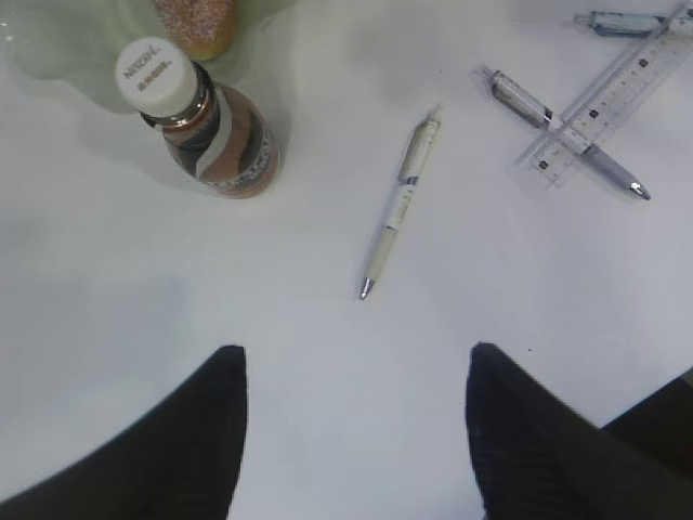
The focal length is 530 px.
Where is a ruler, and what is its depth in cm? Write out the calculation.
Location: (629, 81)
Endpoints: (599, 78), (633, 112)
Apparent size = √((633 - 599)² + (112 - 78)²) = 48 px
True size ≈ 3.3 cm
Depth = focal length × true size / apparent size = 530 × 3.3 / 48 = 36.4 cm
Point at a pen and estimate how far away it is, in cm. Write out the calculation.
Location: (427, 130)
Endpoints: (361, 300), (434, 110)
Apparent size = √((434 - 361)² + (300 - 110)²) = 204 px
True size ≈ 14.7 cm
Depth = focal length × true size / apparent size = 530 × 14.7 / 204 = 38.2 cm
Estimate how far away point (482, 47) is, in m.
0.390
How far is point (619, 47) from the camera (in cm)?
38.4
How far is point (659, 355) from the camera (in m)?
0.364
